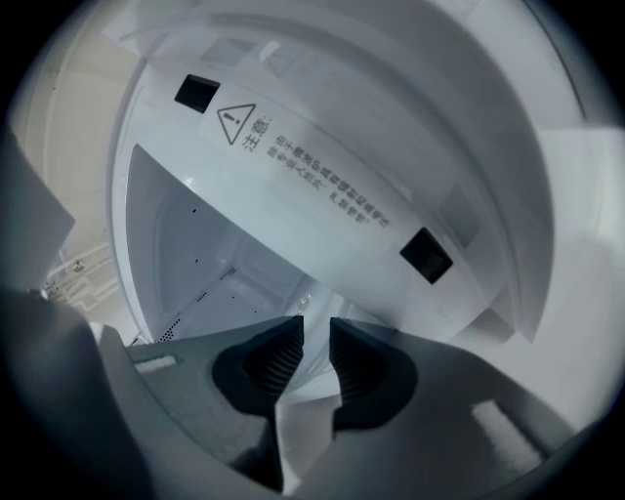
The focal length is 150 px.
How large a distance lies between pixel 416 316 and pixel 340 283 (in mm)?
39

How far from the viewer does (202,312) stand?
0.225 meters

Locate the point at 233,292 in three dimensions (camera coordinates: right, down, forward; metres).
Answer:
(-0.190, 0.106, 0.307)

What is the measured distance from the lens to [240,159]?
37mm

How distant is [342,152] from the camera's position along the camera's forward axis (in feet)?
0.115

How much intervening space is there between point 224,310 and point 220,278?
0.074 m

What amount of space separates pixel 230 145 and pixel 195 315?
1.002 feet

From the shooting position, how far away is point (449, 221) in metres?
0.038

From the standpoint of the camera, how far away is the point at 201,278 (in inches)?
9.15

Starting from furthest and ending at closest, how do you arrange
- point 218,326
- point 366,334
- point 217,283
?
point 217,283 → point 218,326 → point 366,334

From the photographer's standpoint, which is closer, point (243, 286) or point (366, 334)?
point (366, 334)

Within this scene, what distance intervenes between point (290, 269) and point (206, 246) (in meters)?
0.182

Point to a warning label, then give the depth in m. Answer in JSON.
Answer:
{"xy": [292, 165], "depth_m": 0.037}

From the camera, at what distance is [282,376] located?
0.071 m

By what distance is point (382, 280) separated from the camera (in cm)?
4.8

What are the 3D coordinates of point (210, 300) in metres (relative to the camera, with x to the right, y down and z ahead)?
(-0.215, 0.109, 0.254)

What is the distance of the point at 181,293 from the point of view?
17.6 cm

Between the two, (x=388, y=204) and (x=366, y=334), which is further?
(x=366, y=334)
